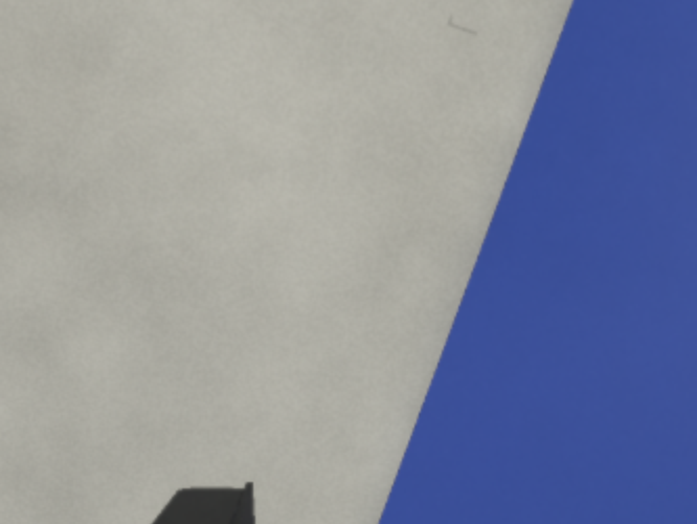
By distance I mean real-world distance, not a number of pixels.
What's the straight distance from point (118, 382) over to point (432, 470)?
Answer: Roughly 2.5 inches.
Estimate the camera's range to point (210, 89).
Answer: Close to 7.1 inches.
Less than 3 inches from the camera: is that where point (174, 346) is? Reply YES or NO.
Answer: NO.
